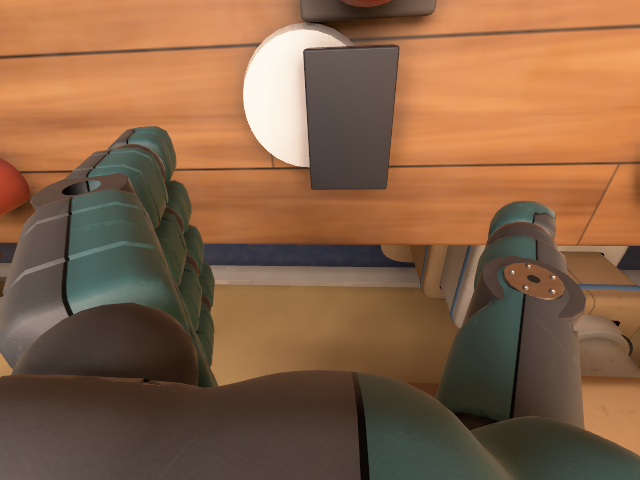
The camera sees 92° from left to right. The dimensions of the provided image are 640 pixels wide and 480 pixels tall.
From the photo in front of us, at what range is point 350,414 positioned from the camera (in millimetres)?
30

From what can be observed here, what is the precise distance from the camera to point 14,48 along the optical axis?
0.995 ft

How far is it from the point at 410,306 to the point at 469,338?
1165 mm

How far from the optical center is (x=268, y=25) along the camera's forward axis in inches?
10.96

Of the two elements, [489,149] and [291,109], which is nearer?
[291,109]

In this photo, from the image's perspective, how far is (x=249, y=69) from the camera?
10.94 inches

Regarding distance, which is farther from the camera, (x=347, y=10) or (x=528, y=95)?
(x=528, y=95)

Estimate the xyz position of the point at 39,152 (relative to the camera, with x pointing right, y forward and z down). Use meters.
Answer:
(-0.330, 0.364, -0.103)

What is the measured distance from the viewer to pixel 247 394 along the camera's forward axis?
0.035 metres

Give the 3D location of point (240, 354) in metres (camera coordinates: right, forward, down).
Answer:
(-0.270, 1.050, 0.389)

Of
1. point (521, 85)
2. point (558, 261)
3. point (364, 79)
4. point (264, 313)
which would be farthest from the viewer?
point (264, 313)

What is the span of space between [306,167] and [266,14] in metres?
0.144

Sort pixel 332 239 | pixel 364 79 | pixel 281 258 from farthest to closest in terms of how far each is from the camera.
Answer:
pixel 281 258, pixel 332 239, pixel 364 79

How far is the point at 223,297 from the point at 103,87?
3.469 feet

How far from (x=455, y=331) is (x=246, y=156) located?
40.14 inches

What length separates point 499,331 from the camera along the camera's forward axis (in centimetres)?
9.1

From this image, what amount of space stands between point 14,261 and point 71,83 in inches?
14.14

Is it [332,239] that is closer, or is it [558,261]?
[558,261]

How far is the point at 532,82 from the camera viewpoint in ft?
0.948

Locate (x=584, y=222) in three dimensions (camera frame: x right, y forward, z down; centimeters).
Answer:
(31.3, 36.5, -2.1)

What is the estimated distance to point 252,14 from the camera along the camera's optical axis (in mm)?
275

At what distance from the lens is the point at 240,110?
321mm

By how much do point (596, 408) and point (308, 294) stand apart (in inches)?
40.31
